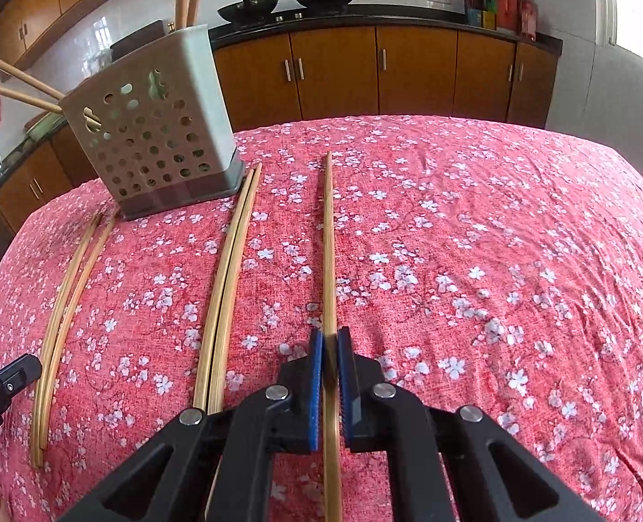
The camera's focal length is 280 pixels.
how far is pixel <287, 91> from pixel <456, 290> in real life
about 129.9 cm
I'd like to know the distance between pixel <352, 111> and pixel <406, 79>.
about 32.0 cm
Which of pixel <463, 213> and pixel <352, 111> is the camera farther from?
pixel <352, 111>
